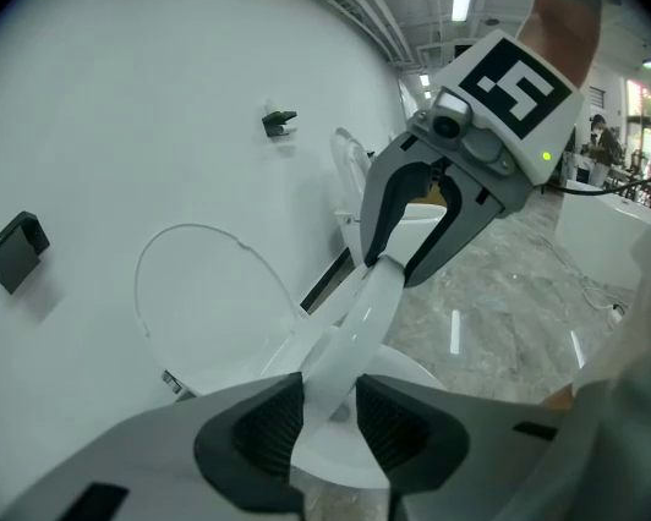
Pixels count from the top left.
Question: Could you figure out which of the seat seen at <360, 323> and the lid seen at <213, 303> is farther away?
Answer: the lid

Question: What's the camera-distance offset of point <409, 367> beyond point <419, 136>?
Answer: 257 mm

Question: Tell which is farther away: point <275, 340> or point <469, 176>.
Answer: point <275, 340>

Question: Point <202, 176> vs point <242, 289>: is the first one nearer the camera?
Answer: no

Question: Give me the depth of point <264, 302>.
Answer: 486 mm

